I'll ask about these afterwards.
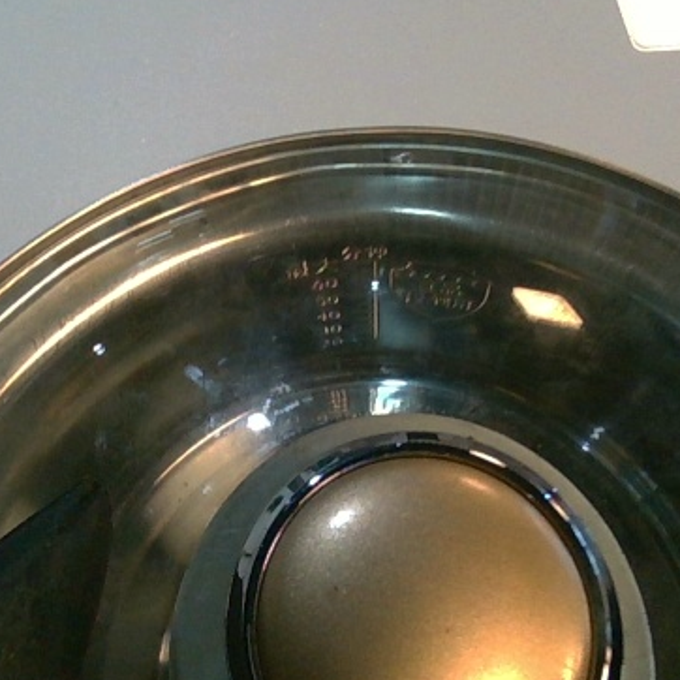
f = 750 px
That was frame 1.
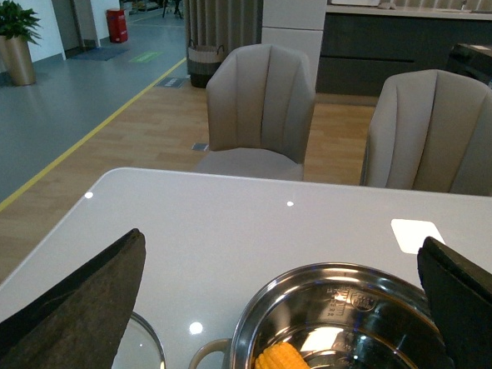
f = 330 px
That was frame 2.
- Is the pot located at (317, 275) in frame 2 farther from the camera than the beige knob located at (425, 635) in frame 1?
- yes
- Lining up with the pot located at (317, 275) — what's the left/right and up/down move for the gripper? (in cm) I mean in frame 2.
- right: 6.6 cm; down: 21.1 cm
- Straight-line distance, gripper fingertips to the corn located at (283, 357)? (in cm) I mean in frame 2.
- roughly 28.5 cm
